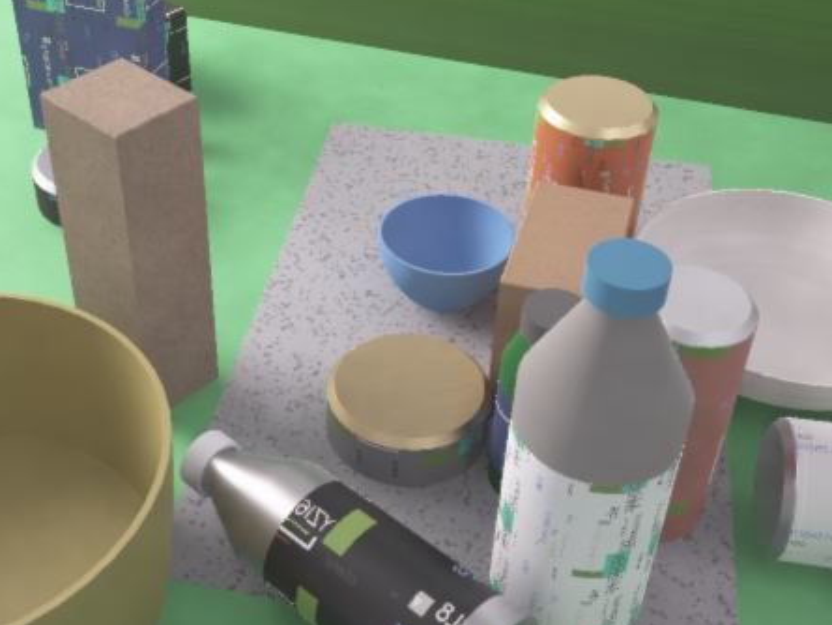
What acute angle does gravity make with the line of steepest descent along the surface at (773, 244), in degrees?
Approximately 53°
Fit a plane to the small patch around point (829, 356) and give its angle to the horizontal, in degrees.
Approximately 0°
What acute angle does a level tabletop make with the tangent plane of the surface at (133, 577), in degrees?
Approximately 86°
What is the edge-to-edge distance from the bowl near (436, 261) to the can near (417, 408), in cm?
Approximately 4.0 cm
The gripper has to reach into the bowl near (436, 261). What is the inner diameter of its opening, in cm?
Approximately 7.7 cm
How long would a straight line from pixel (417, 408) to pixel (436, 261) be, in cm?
Approximately 16.4 cm
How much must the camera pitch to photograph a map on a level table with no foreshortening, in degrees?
Approximately 50°
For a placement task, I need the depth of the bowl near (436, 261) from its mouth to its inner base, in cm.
Approximately 3.9 cm
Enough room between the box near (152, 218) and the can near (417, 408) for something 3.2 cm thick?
Yep
